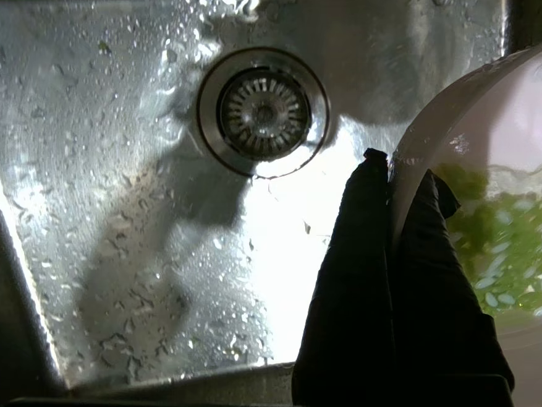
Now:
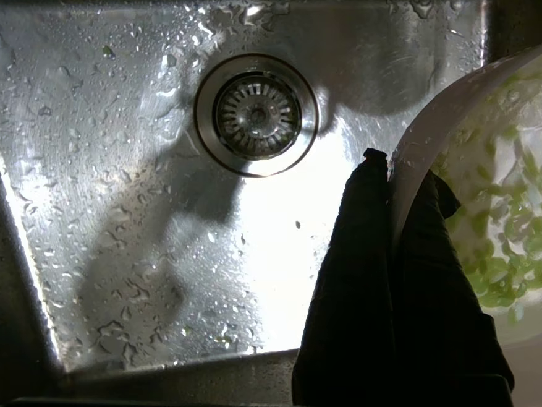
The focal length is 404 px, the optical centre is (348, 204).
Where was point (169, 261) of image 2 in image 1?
[173, 269]
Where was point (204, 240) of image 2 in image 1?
[210, 247]
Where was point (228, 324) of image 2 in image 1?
[237, 334]
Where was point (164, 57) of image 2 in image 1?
[164, 52]
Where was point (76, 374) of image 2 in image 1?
[79, 390]
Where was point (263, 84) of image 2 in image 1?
[270, 79]
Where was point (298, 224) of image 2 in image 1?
[308, 228]
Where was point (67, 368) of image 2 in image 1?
[68, 385]
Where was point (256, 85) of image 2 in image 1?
[262, 81]
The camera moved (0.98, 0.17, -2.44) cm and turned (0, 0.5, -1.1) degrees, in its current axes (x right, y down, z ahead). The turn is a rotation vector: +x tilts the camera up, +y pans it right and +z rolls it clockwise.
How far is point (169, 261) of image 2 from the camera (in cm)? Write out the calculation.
Match in image 1: (173, 269)
Lens distortion: small
Corrected for the turn = (173, 269) rotated by (0, -0.5, 1.1) degrees = (168, 266)
Parallax in y = 266 - 261 = 5 px, too small to triangulate
Depth ≈ 41.8 cm
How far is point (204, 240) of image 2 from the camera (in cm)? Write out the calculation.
Match in image 1: (210, 247)
Lens distortion: small
Corrected for the turn = (210, 247) rotated by (0, -0.5, 1.1) degrees = (205, 244)
Parallax in y = 244 - 240 = 4 px, too small to triangulate
Depth ≈ 41.8 cm
